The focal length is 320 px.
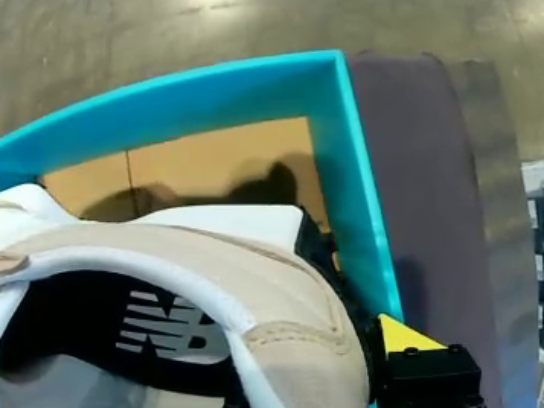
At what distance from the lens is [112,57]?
1112mm

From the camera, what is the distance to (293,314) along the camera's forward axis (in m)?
0.08

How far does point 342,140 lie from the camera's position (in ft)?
0.79

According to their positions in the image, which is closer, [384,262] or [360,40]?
[384,262]

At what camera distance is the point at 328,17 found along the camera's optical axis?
1.17m

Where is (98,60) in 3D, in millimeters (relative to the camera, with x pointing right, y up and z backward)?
(-768, 571, -1109)

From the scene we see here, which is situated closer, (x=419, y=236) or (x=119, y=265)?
(x=119, y=265)

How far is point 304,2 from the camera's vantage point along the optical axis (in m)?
1.17

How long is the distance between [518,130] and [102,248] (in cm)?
173.1

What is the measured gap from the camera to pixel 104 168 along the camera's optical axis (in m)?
0.34

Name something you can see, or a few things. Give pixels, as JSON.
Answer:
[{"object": "shoe", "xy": [154, 283]}]

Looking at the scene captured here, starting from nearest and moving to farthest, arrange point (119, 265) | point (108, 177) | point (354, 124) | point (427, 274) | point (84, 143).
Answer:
point (119, 265) < point (354, 124) < point (84, 143) < point (108, 177) < point (427, 274)

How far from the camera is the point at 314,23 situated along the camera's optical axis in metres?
1.17

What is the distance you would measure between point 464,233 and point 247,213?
0.35 metres

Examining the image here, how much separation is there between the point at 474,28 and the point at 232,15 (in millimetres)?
1194

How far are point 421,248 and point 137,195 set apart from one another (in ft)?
1.12

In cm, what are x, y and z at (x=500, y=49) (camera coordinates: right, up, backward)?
(114.4, 83.9, -122.3)

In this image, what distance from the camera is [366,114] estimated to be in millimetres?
362
